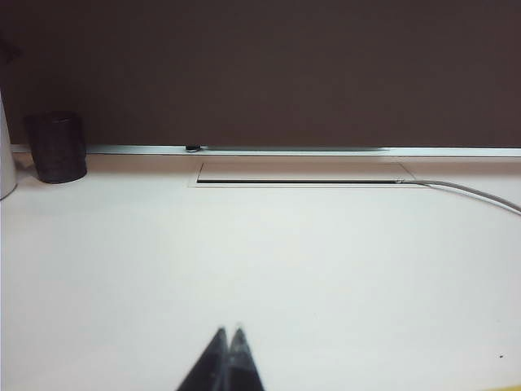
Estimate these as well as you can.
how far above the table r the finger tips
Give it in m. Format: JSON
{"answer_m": 0.170}

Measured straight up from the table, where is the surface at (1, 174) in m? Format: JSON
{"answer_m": 0.039}

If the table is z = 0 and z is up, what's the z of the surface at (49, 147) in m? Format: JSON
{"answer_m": 0.059}

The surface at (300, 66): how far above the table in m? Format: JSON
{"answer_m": 0.173}

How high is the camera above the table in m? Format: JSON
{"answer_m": 0.246}

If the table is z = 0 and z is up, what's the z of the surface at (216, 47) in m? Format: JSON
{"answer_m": 0.201}

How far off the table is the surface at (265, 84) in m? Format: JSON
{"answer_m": 0.141}

